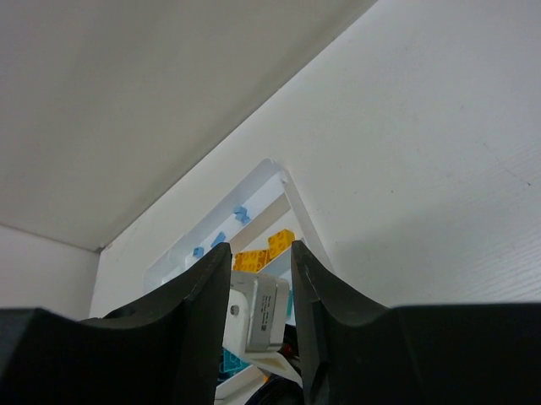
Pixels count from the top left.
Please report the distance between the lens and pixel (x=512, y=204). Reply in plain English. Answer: I'd say 28.6 cm.
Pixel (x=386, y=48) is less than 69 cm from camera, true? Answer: Yes
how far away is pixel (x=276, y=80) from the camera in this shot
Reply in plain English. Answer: Maybe 62.8 cm.
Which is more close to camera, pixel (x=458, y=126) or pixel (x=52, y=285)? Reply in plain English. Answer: Should be pixel (x=458, y=126).
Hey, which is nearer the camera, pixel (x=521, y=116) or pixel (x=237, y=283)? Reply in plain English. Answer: Pixel (x=237, y=283) is in front.
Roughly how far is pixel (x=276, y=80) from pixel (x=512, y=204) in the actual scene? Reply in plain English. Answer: Around 46.0 cm, point to point.
